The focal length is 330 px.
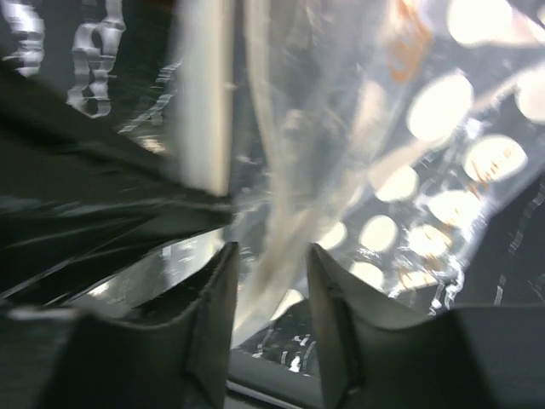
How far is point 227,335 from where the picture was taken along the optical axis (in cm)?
11.4

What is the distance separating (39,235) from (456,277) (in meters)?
0.31

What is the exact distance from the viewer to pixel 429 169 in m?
0.27

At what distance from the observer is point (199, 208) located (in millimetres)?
123

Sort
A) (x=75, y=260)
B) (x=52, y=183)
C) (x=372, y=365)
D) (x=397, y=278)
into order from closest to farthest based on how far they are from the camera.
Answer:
(x=372, y=365), (x=52, y=183), (x=75, y=260), (x=397, y=278)

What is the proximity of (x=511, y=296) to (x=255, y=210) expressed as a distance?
247 millimetres

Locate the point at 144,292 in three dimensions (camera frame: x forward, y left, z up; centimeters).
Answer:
(26.8, 10.6, -6.8)

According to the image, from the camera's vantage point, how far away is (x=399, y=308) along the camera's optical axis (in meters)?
0.08

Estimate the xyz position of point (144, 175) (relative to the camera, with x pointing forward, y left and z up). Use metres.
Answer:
(0.103, 0.041, 0.010)

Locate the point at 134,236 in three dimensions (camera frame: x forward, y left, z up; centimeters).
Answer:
(12.0, 5.1, -1.0)

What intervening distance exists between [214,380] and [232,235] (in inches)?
7.21

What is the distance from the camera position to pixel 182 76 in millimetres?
259

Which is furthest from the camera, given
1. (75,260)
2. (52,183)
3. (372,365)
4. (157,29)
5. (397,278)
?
(397,278)

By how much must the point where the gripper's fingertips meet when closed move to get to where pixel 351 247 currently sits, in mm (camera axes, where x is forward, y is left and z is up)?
(128, -64, -13)

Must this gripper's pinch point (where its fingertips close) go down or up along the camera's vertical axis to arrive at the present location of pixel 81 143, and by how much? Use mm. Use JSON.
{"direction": "up", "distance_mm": 36}

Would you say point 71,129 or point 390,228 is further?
point 390,228

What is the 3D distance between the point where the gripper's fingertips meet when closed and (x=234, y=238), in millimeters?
127

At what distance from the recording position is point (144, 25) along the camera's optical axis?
0.25 m

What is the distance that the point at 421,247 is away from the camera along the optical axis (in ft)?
0.94

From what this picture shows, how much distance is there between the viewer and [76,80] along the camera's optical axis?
9.86 inches

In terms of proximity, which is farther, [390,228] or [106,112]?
[390,228]

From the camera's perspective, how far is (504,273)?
299mm

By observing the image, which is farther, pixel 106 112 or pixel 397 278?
pixel 397 278

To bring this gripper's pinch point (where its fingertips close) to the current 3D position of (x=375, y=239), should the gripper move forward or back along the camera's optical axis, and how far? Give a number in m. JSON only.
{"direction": "forward", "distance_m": 0.129}

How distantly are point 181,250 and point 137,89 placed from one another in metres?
0.13

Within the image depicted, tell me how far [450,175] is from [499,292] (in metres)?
0.12

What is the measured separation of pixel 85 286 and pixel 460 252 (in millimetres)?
290
